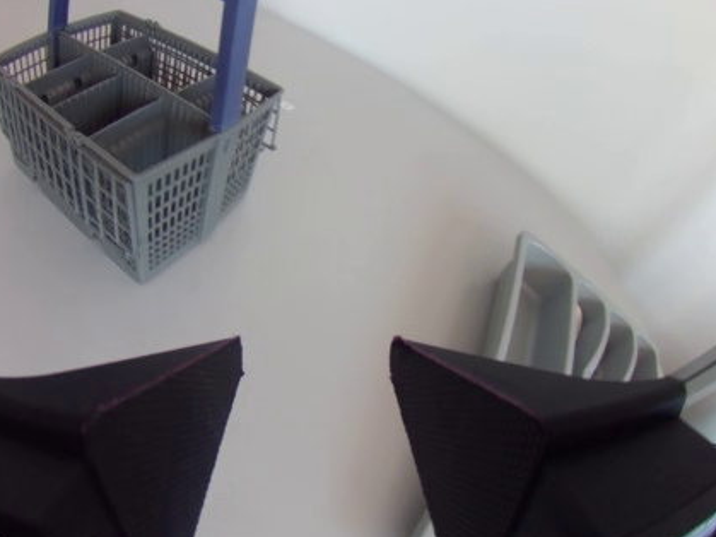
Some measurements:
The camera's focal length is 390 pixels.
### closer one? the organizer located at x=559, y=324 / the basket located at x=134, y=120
The basket.

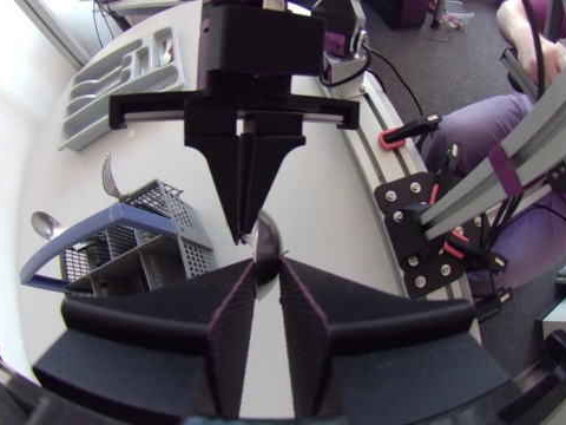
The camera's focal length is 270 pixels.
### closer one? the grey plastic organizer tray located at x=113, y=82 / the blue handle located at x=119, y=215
The blue handle.

